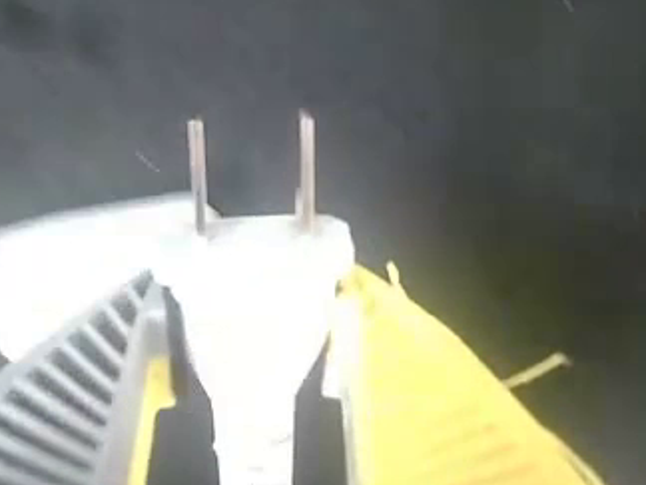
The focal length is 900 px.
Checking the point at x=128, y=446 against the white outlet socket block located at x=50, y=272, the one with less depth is the point at x=128, y=446.
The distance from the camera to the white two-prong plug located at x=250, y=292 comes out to 4.9 inches.
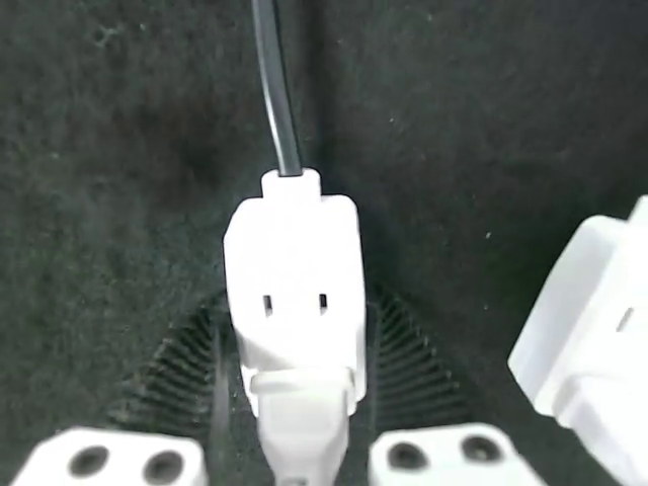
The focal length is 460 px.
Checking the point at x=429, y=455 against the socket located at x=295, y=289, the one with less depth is the point at x=429, y=455.
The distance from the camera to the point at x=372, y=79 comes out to 4.1 inches.
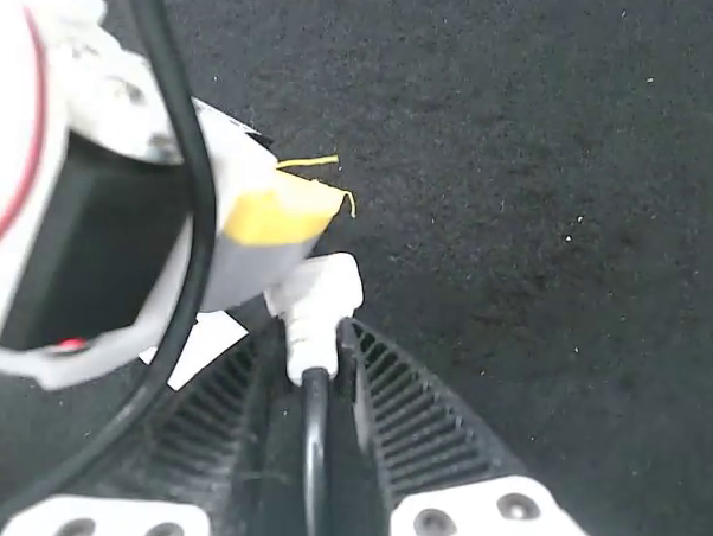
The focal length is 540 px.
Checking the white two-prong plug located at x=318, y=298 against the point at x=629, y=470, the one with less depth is the white two-prong plug located at x=318, y=298.
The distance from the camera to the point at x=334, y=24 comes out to 9.7 inches.
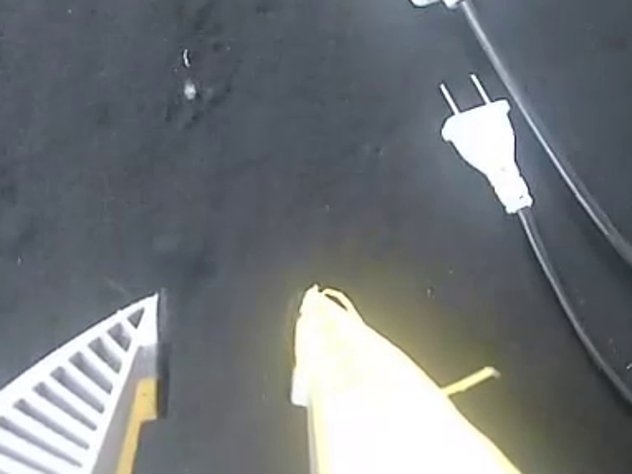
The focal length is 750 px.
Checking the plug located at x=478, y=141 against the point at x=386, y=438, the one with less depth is the point at x=386, y=438.
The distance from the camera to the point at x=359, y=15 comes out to 11.1 inches.
